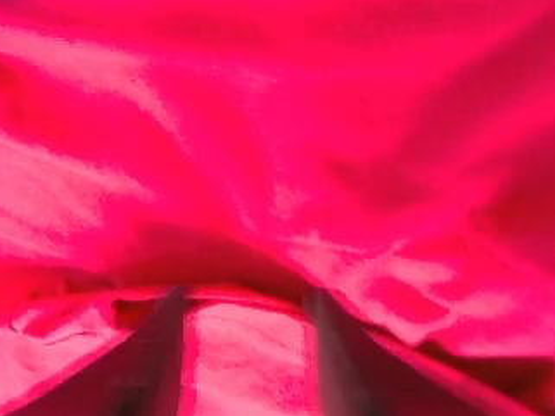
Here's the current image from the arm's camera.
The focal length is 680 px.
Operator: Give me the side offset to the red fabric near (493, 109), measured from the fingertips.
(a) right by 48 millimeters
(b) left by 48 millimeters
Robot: (a)
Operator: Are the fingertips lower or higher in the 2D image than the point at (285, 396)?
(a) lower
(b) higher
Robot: (b)
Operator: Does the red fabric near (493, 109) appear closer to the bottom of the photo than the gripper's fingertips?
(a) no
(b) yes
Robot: (a)
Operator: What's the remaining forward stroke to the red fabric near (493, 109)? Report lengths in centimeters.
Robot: 1.7 centimeters
